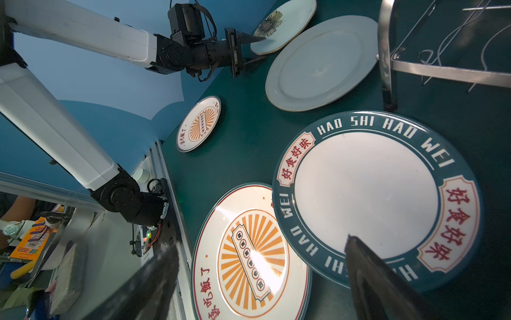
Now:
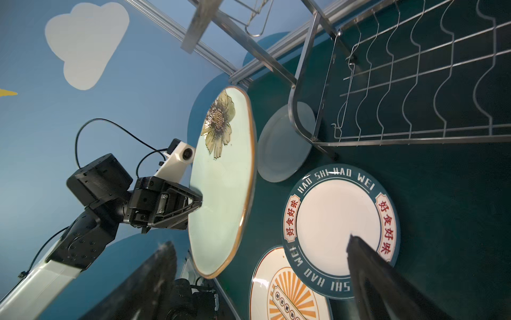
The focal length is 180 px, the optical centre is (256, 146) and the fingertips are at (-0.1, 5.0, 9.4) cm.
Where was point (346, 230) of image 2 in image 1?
[372, 204]
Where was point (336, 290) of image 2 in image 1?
[333, 269]
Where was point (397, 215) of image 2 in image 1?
[483, 216]
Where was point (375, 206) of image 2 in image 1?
[438, 190]
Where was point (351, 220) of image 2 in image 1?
[384, 195]
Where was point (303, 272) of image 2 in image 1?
[290, 228]
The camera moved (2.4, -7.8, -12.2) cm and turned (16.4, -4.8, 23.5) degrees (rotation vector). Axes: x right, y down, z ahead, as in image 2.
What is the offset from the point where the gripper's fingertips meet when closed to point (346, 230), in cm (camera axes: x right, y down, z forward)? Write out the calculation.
Same point in image 1: (372, 204)
Lens distortion: small
With the camera's turn undone = (372, 204) rotated by (-16.4, 4.8, -23.5) degrees = (436, 205)
Disparity in x = 436 - 346 = 90 px
Pixels from centre = 436 - 256 = 180 px
Depth = (focal length · move right - pixels from centre · move ahead) / disparity = (180 · 2.4 - 180 · (-12.2)) / 90 = (432 - (-2196)) / 90 = 2628 / 90 = 29.2 cm
Right of the camera ≈ 14.7 cm
Down from the camera ≈ 12.9 cm
From the fingertips = (right, down, depth) - fingertips = (14.7, 12.9, 29.2) - (-0.1, 5.0, 9.4) = (14.8, 7.9, 19.8) cm
Between the fingers? no
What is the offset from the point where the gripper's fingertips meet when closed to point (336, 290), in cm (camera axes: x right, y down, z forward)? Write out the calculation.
Same point in image 1: (333, 269)
Lens distortion: small
With the camera's turn undone = (333, 269) rotated by (-16.4, 4.8, -23.5) degrees = (446, 311)
Disparity in x = 446 - 336 = 110 px
Pixels from centre = 446 - 256 = 190 px
Depth = (focal length · move right - pixels from centre · move ahead) / disparity = (180 · 2.4 - 190 · (-12.2)) / 110 = (432 - (-2318)) / 110 = 2750 / 110 = 25.0 cm
Right of the camera ≈ 11.2 cm
Down from the camera ≈ 18.9 cm
From the fingertips = (right, down, depth) - fingertips = (11.2, 18.9, 25.0) - (-0.1, 5.0, 9.4) = (11.3, 13.9, 15.6) cm
Between the fingers? no
